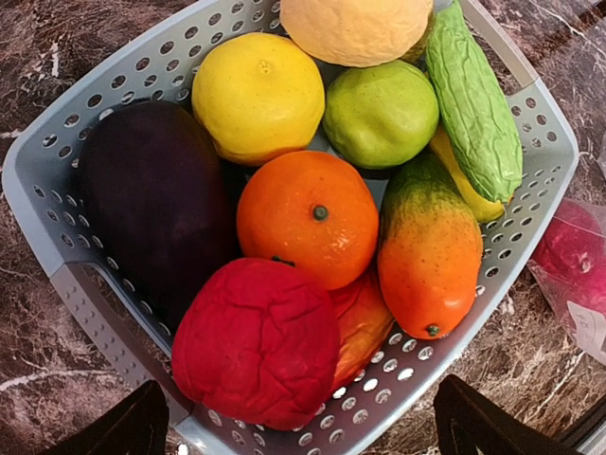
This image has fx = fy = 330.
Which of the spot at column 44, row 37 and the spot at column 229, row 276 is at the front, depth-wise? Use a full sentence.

Between the spot at column 44, row 37 and the spot at column 229, row 276, the one closer to the camera is the spot at column 229, row 276.

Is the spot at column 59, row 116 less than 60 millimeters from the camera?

Nope.

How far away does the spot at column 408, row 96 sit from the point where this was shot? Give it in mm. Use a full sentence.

Relative to the camera, the spot at column 408, row 96 sits at a depth of 156 millimeters.

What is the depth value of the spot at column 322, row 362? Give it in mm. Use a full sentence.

The photo places the spot at column 322, row 362 at a depth of 106 millimeters.

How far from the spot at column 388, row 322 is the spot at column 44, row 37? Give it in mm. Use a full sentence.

Going straight from the spot at column 44, row 37 to the spot at column 388, row 322 covers 347 millimeters.

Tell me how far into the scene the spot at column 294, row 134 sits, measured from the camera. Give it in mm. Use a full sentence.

The distance between the lens and the spot at column 294, row 134 is 159 millimeters.

